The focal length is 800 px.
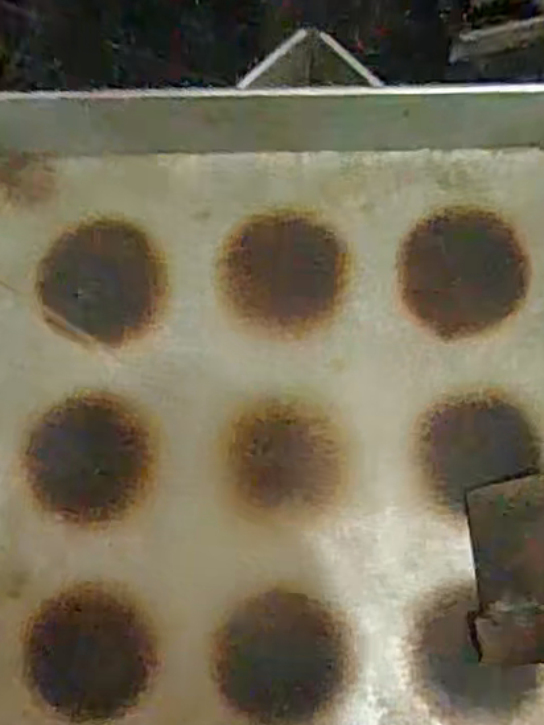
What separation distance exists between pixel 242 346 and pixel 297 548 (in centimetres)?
13.4

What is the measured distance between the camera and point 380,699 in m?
0.463

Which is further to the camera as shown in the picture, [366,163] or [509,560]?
[366,163]

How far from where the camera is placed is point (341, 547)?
494mm

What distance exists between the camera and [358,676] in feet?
1.543

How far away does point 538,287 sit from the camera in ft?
1.716

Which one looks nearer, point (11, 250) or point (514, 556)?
point (514, 556)

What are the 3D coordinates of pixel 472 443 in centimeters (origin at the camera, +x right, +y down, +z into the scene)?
(12.6, 5.2, 49.7)

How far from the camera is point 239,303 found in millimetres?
528

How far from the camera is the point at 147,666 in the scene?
483 millimetres

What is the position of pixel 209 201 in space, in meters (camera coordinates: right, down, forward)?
(-0.040, -0.101, 0.546)

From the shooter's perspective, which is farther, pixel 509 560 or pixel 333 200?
pixel 333 200

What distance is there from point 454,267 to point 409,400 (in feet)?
0.299

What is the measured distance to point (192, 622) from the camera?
1.613 feet

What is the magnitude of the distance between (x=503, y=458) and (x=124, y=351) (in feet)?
0.816

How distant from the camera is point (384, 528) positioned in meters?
0.491

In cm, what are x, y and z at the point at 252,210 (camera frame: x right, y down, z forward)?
(-1.1, -9.5, 54.2)

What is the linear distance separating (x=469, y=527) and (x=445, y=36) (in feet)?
2.944

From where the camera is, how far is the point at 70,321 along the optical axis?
0.524m

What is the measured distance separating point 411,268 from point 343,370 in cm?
7.8

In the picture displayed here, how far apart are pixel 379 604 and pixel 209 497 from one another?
0.127 meters
